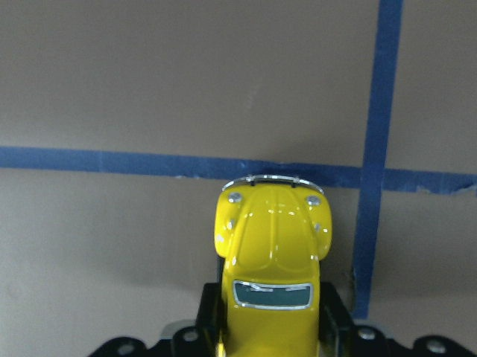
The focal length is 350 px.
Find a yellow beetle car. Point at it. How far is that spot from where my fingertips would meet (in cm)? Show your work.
Where the fingertips would meet: at (267, 303), depth ≈ 16.0 cm
Yellow beetle car: at (272, 234), depth ≈ 13.0 cm
Forward = object depth - fingertip depth = 13.0 - 16.0 = -3.0 cm
Right of the fingertips ≈ 0.0 cm
Down from the fingertips ≈ -3.7 cm
Straight-line distance = sqrt(forward^2 + right^2 + down^2) = sqrt((-3.0)^2 + 0.0^2 + (-3.7)^2) = 4.8 cm
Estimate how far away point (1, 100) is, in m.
0.154
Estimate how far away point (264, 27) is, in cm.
14.7
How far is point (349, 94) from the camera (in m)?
0.150
